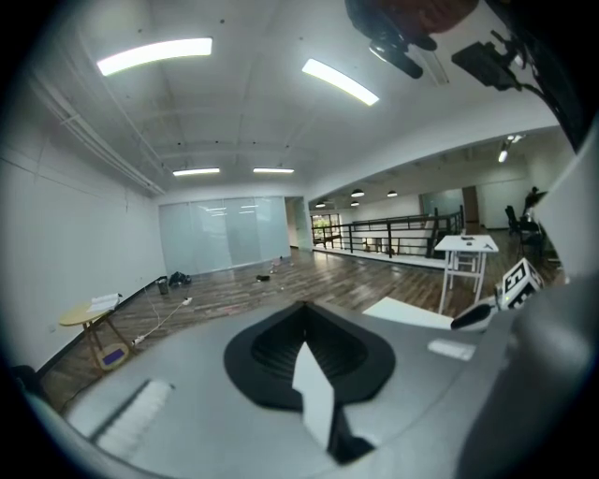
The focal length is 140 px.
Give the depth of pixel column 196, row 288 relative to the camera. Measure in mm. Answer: Pixel column 196, row 288 sits about 2502 mm away.
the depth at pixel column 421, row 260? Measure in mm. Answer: Approximately 2323 mm.
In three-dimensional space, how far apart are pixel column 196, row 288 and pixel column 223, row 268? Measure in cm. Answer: Approximately 144.8 cm.
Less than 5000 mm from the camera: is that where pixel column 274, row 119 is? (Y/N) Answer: Y
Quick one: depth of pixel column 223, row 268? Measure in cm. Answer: Roughly 393.7 cm from the viewpoint.
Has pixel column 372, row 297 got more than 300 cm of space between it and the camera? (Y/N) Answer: N
